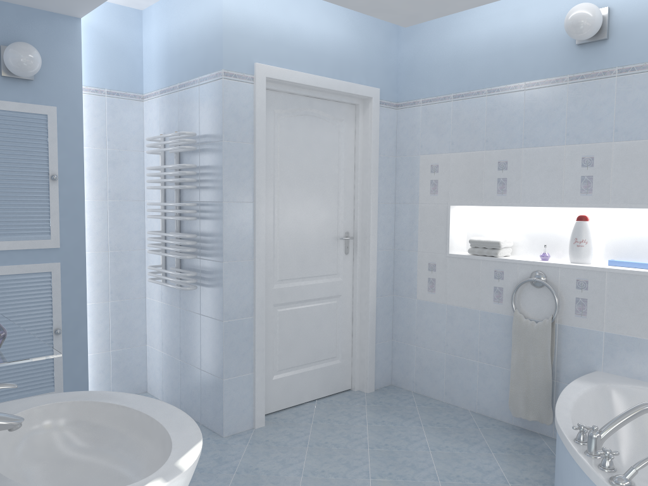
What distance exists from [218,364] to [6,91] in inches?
74.6

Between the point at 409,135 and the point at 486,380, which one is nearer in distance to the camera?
the point at 486,380

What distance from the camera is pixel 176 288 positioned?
3254 mm

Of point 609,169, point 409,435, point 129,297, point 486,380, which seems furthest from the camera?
point 129,297

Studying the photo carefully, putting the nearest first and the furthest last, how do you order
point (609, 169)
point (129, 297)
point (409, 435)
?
point (609, 169) < point (409, 435) < point (129, 297)

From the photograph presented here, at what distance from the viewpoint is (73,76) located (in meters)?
3.28

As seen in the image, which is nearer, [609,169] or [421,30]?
[609,169]

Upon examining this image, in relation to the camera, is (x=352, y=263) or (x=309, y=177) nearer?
(x=309, y=177)

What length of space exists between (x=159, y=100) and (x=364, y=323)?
6.63ft

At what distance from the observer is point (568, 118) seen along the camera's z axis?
10.1 ft

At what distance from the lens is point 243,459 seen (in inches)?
115

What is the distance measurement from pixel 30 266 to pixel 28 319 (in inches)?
11.9

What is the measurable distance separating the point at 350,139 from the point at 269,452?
2.07 m

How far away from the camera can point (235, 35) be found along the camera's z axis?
3.07 metres

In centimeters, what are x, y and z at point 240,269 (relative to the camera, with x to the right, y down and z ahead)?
(-48, 15, 319)

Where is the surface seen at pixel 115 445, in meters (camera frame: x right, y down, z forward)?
(-0.50, 0.49, 1.35)

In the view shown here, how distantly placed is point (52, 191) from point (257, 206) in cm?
119

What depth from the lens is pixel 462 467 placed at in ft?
9.35

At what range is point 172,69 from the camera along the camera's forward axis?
11.3 ft

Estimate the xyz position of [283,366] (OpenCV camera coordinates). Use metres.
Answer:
(-0.26, 0.79, 3.59)

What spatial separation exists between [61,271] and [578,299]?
2.96m

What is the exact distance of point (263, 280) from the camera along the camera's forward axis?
3281mm

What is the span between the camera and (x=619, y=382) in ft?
9.30
